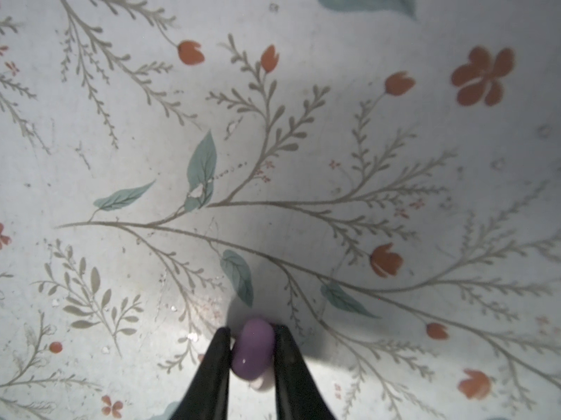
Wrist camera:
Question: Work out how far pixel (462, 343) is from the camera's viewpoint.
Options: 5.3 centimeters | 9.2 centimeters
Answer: 9.2 centimeters

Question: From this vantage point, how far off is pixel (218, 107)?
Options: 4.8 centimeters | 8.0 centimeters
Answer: 8.0 centimeters

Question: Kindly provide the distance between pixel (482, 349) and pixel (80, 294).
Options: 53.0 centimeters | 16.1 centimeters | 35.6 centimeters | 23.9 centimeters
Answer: 16.1 centimeters

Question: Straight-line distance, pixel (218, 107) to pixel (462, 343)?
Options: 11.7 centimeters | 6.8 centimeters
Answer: 11.7 centimeters

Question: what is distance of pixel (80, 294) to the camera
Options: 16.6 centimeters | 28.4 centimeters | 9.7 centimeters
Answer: 9.7 centimeters

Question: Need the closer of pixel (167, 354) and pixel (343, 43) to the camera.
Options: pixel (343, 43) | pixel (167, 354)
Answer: pixel (343, 43)

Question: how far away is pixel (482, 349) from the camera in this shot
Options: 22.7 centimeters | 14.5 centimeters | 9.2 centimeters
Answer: 9.2 centimeters

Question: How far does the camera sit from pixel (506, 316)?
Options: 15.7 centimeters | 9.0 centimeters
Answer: 9.0 centimeters

